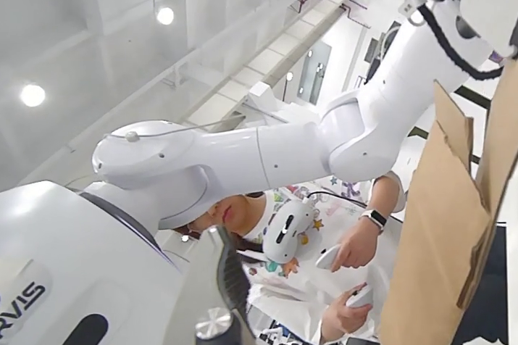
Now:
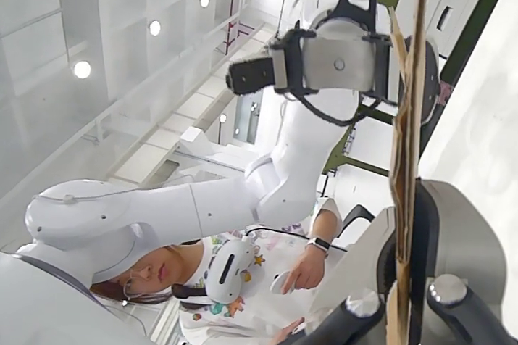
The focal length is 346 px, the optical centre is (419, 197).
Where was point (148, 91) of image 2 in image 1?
[224, 43]
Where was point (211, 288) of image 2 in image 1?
[267, 246]
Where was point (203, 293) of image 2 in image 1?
[260, 249]
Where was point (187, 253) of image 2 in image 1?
[252, 204]
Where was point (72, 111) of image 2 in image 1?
[154, 56]
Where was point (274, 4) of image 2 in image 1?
out of view
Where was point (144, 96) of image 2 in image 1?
[220, 47]
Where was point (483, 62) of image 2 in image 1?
out of view
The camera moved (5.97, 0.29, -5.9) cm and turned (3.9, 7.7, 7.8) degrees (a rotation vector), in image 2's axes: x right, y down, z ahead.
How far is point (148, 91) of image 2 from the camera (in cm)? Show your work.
Match in image 1: (224, 43)
Lens distortion: too large to triangulate
Estimated depth ≈ 503.6 cm
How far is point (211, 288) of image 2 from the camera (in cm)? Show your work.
Match in image 1: (267, 246)
Lens distortion: too large to triangulate
Estimated depth ≈ 82.5 cm
